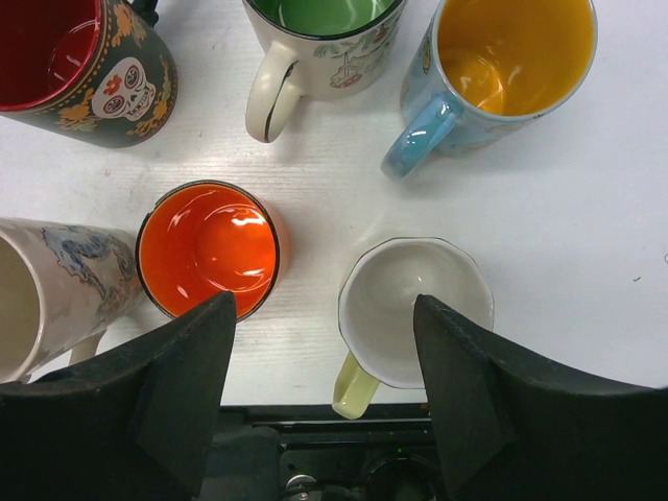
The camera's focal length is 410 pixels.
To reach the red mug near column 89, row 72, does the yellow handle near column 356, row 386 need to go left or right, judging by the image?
Left
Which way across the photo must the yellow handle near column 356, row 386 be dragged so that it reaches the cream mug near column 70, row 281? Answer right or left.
Left
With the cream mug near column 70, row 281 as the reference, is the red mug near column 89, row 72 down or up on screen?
Up
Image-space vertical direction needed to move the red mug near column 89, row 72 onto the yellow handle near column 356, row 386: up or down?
Down
